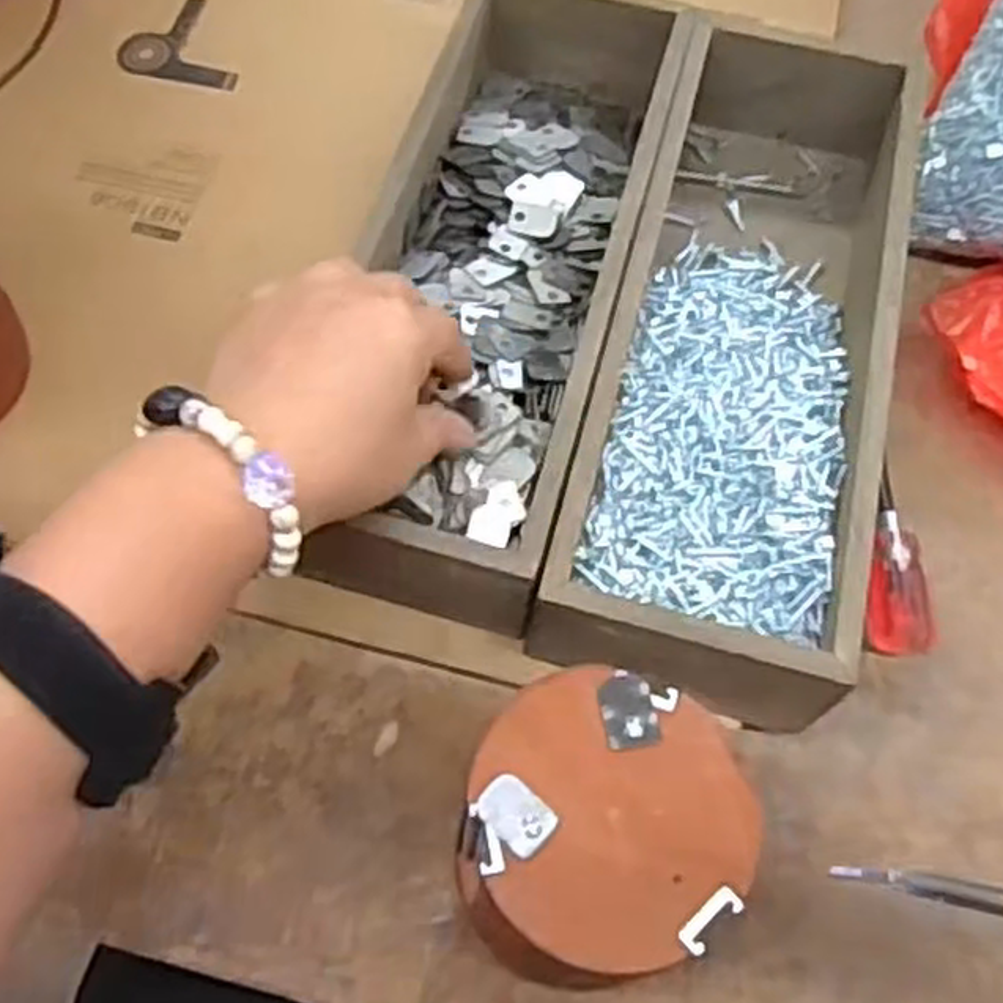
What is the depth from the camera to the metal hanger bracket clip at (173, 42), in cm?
57.9
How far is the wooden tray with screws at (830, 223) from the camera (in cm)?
43.5
